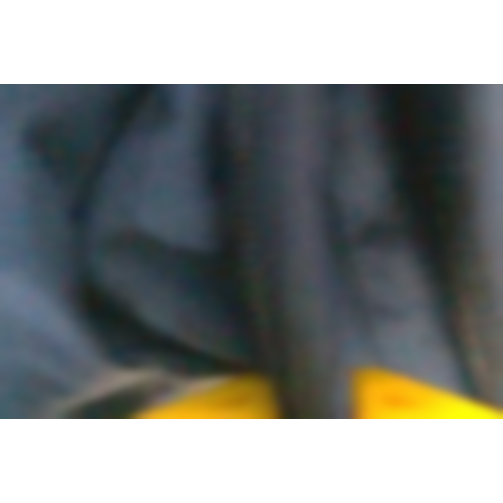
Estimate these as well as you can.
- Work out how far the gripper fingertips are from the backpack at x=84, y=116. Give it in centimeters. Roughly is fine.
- approx. 6 cm
